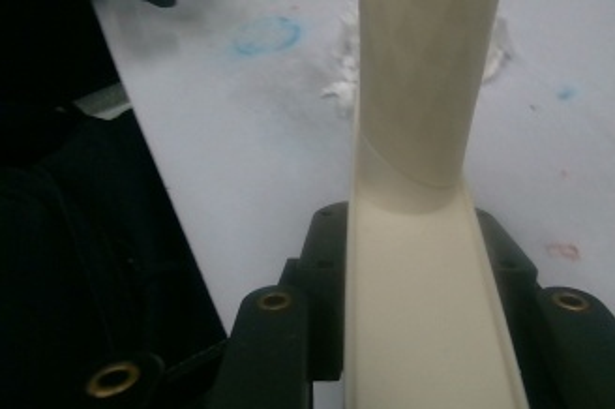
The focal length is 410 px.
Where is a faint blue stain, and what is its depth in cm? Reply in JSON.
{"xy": [269, 34], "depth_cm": 29.9}
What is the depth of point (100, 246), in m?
0.27
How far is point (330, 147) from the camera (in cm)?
23.6
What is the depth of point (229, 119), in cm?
25.8
